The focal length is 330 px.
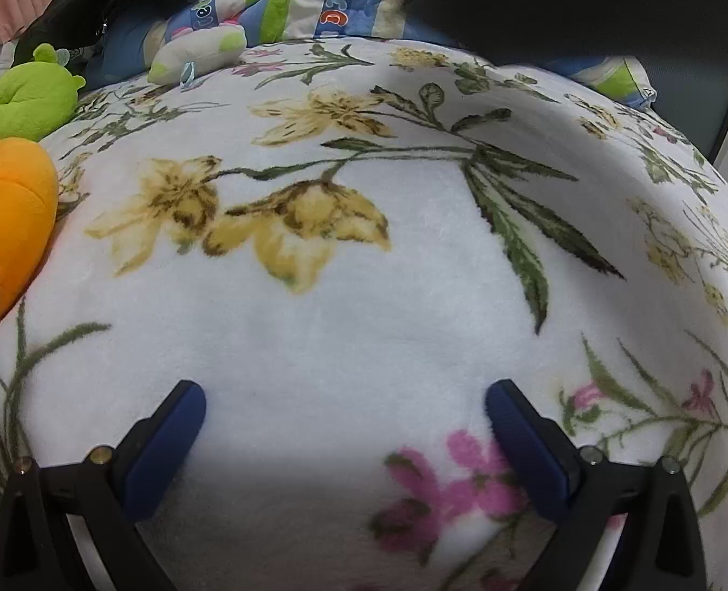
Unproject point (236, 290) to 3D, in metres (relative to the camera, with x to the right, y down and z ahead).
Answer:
(-0.048, -0.002, 0.119)

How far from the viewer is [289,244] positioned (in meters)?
0.133

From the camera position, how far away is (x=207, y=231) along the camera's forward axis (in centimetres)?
13.9

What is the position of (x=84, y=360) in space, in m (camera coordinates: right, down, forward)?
(-0.111, 0.027, 0.096)

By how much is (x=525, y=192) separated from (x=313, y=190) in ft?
0.379

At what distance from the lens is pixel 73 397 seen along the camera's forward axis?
86mm

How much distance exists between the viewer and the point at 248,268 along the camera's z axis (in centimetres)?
12.5

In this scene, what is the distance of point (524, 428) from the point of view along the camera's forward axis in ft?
0.255

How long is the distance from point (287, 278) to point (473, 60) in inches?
18.25

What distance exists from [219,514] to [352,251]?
0.105 metres

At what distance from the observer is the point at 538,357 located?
0.104 meters

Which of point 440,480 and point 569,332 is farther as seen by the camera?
point 569,332

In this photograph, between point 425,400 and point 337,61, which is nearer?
point 425,400

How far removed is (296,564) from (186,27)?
0.640m

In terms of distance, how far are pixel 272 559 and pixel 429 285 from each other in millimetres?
105

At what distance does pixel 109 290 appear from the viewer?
0.117 m

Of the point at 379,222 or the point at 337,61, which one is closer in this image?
the point at 379,222

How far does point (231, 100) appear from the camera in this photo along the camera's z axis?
0.255m

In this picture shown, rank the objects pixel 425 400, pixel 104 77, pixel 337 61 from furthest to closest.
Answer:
1. pixel 104 77
2. pixel 337 61
3. pixel 425 400

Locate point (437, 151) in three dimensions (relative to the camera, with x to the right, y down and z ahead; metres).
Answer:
(0.045, -0.086, 0.184)

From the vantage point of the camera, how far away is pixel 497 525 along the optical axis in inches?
2.82

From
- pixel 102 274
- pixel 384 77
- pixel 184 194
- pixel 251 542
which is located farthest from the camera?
pixel 384 77
